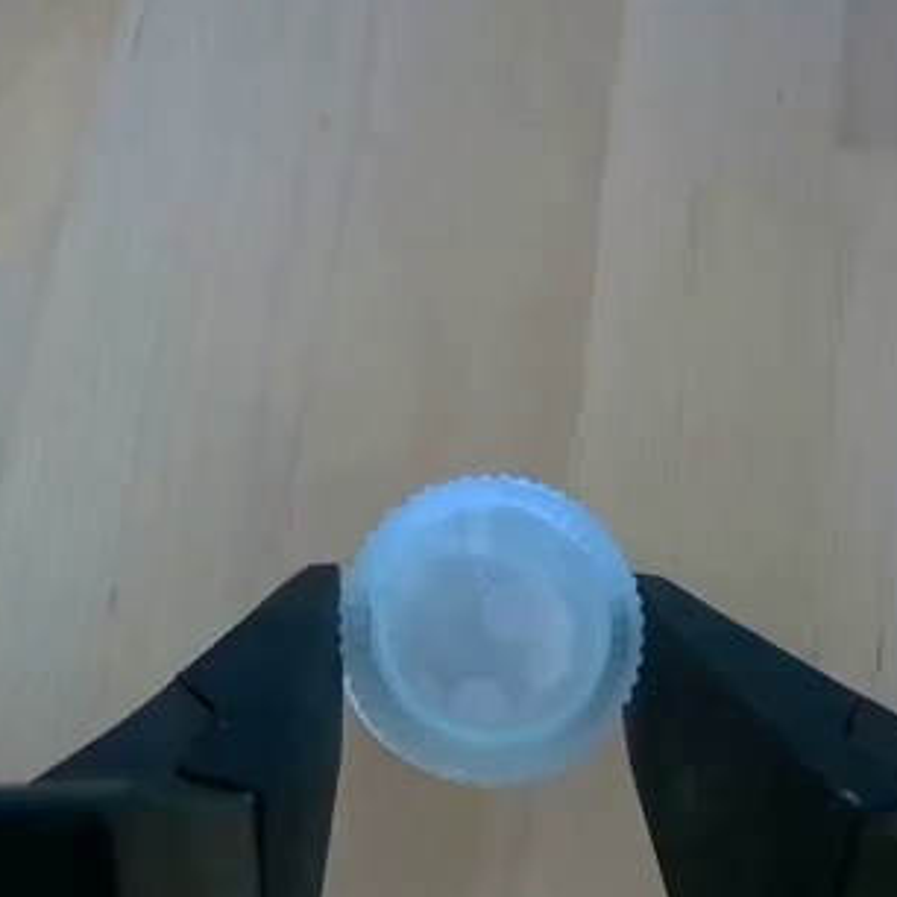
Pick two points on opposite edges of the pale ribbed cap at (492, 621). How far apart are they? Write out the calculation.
Real size ≈ 3.2 cm
Edges: (492, 476), (492, 784)
Apparent size = 784 − 476 = 308 px
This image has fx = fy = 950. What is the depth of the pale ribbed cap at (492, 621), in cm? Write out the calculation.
Depth = focal length × real size / apparent size = 950 × 3.2 / 308 = 9.9 cm
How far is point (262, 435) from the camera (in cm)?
15.9
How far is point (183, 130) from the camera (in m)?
0.169
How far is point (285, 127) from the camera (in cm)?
17.2
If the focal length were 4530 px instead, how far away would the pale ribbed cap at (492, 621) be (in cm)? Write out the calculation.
Depth = focal length × real size / apparent size = 4530 × 3.2 / 308 = 47.1 cm
